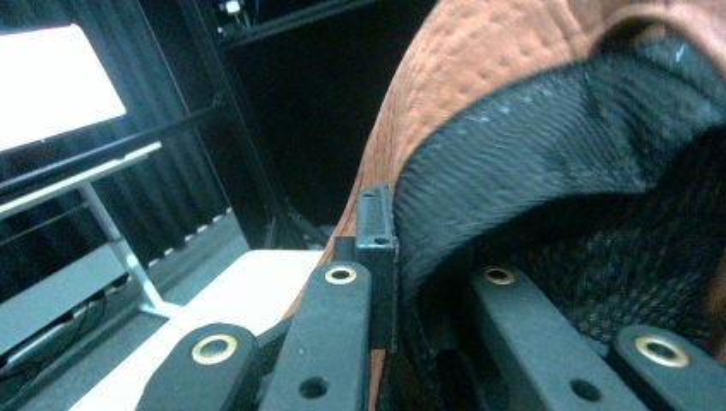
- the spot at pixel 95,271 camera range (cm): 154
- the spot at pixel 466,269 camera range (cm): 8
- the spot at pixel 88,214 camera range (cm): 181
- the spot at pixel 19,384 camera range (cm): 153
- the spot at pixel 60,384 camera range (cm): 147
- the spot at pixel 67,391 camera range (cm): 143
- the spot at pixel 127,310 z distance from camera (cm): 185
